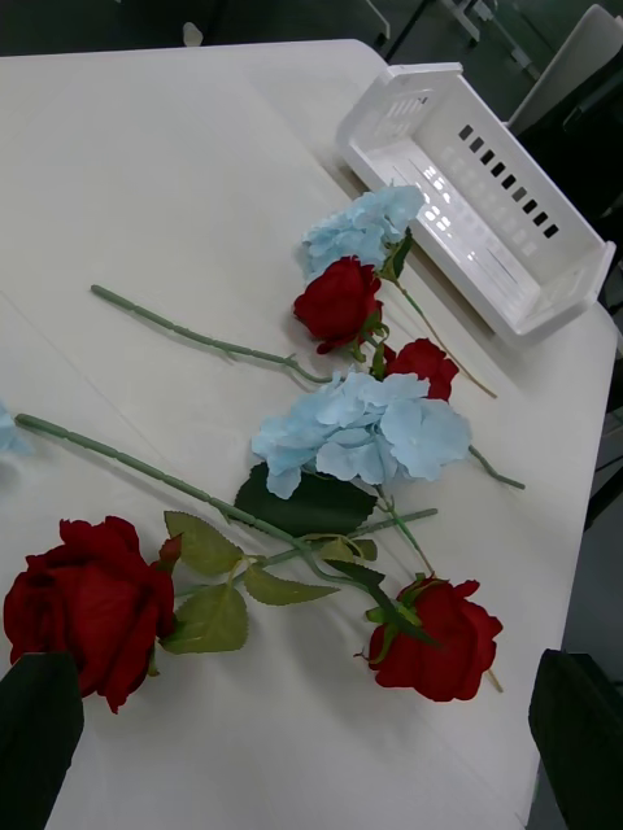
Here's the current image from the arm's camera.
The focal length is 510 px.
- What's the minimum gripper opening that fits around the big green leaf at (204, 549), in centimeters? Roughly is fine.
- 3 cm wide.
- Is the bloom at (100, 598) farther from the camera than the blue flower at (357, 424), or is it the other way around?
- The blue flower sits farther back.
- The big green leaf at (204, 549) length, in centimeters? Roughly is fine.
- It comes to about 5 cm.
